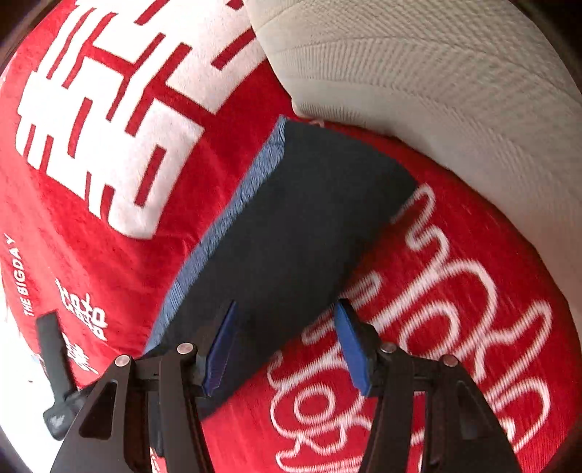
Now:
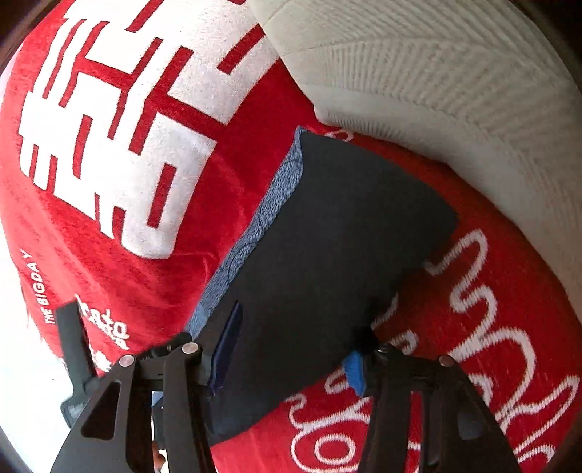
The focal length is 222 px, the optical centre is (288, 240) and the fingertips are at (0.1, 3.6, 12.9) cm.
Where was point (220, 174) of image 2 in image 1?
[205, 158]
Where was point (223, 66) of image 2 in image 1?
[216, 62]
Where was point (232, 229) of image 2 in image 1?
[213, 210]
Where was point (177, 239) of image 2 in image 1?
[161, 218]
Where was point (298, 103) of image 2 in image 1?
[279, 97]
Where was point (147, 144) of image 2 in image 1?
[142, 128]
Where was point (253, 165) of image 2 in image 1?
[235, 151]
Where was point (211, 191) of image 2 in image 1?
[196, 173]
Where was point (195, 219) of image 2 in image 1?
[179, 199]
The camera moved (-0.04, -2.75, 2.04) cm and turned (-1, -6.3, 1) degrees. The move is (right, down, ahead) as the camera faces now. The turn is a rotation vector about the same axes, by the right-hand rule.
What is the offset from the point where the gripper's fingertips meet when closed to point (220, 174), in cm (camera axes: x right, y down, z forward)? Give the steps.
Same point in image 1: (205, 158)
Lens distortion: too large to triangulate
Depth by eye ≈ 21.3 cm
Right of the camera ≈ -7.0 cm
Down from the camera ≈ -6.8 cm
Offset = (right, down, depth) − fingertips = (-7.0, -6.8, 21.3) − (0.1, 3.6, 12.9) = (-7.1, -10.4, 8.4) cm
Is that point where the fingertips would close? no
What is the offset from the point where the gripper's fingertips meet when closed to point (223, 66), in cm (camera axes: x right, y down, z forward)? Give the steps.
Same point in image 1: (216, 62)
Lens distortion: too large to triangulate
Depth by eye ≈ 14.4 cm
Right of the camera ≈ -5.7 cm
Down from the camera ≈ -15.3 cm
Offset = (right, down, depth) − fingertips = (-5.7, -15.3, 14.4) − (0.1, 3.6, 12.9) = (-5.8, -18.9, 1.5) cm
Is that point where the fingertips would close? no
